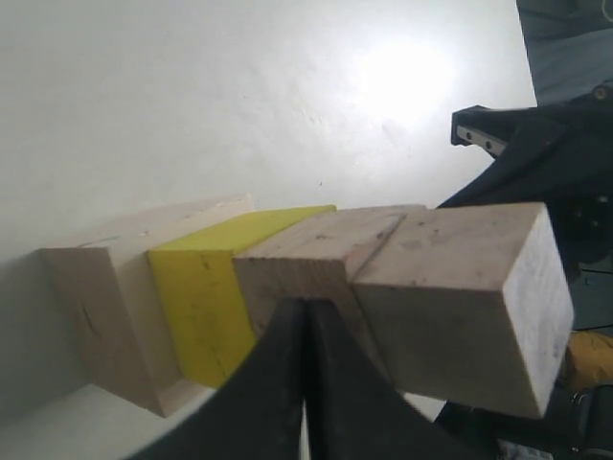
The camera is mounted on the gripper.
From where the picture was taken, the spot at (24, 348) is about 9.4 in away.
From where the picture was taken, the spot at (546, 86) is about 81.4 in away.
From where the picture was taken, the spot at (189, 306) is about 7.5 in away.
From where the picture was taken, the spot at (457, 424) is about 20.4 in away.
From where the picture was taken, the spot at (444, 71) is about 23.0 in away.
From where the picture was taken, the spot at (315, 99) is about 16.1 in away.
